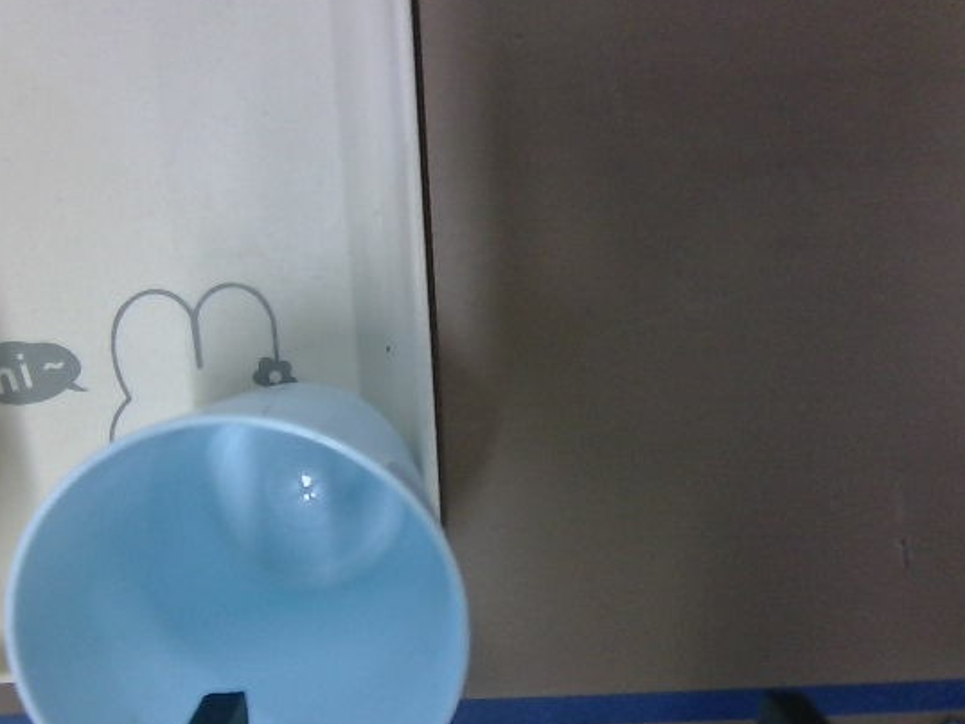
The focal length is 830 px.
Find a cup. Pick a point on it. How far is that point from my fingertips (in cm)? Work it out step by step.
Where the fingertips would meet: at (511, 708), depth ≈ 16.0 cm
Cup: at (234, 620), depth ≈ 19.6 cm
Forward = object depth − fingertip depth = 19.6 − 16.0 = 3.6 cm
Right of the fingertips ≈ -6.2 cm
Down from the fingertips ≈ -0.8 cm
Distance = √(forward² + right² + down²) = √(3.6² + (-6.2)² + (-0.8)²) = 7.2 cm
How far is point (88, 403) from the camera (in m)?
0.213
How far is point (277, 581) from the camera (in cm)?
21.6
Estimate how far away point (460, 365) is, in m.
0.215
